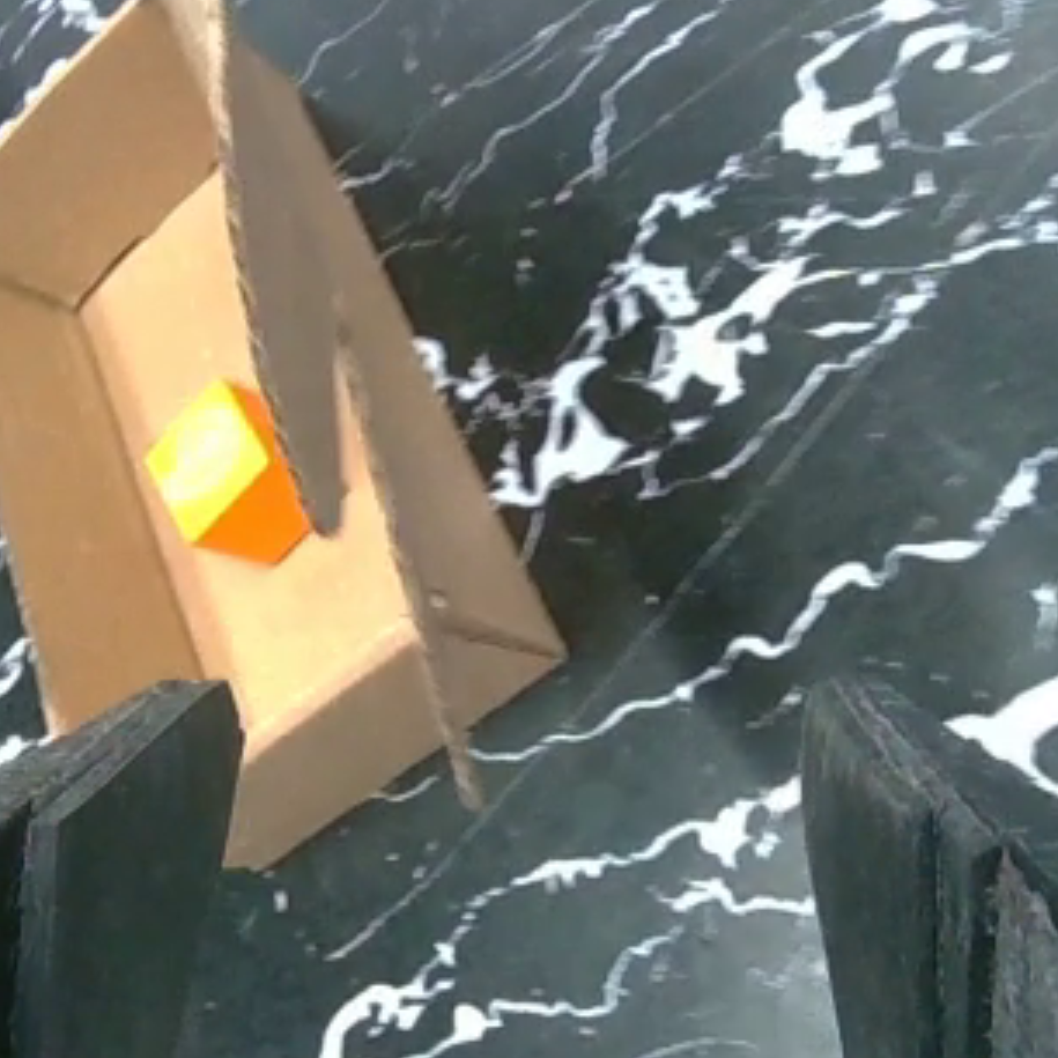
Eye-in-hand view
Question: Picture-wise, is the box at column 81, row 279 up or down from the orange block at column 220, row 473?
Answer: up

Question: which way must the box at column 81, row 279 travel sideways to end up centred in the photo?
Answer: right

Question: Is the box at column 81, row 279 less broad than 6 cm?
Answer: no

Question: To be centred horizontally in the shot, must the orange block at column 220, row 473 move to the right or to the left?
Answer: right

